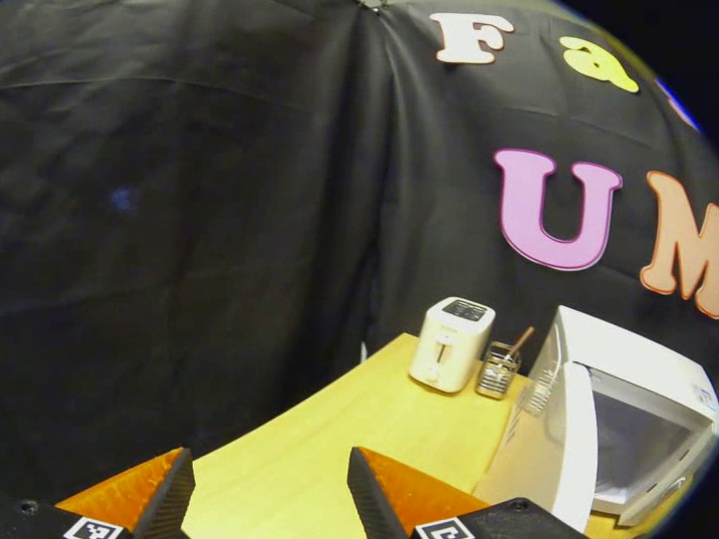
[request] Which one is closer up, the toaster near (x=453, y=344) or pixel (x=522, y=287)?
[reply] The toaster near (x=453, y=344)
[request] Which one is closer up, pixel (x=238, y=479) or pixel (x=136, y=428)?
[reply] Pixel (x=238, y=479)
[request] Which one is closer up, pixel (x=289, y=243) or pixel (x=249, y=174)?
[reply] Pixel (x=249, y=174)
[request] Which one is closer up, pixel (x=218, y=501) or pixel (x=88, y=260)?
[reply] Pixel (x=218, y=501)
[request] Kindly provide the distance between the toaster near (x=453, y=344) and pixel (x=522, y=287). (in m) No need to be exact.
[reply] 0.30 m
